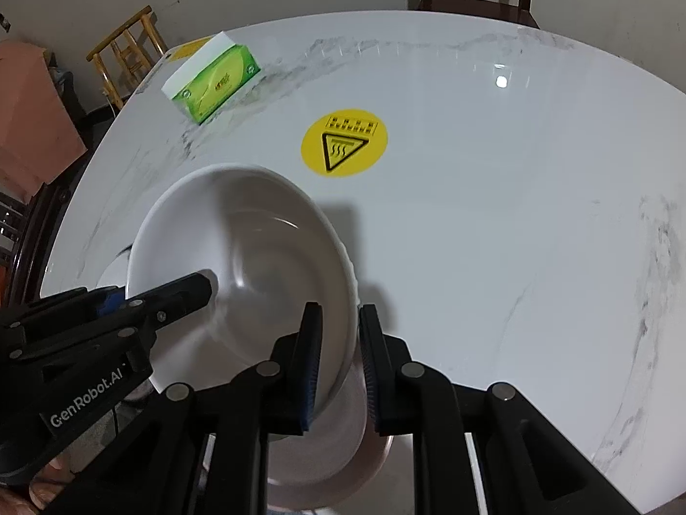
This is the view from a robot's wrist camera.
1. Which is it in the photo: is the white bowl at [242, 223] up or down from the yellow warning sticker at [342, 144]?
down
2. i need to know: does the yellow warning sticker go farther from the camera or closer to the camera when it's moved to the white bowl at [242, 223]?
closer
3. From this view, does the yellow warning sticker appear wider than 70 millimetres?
yes
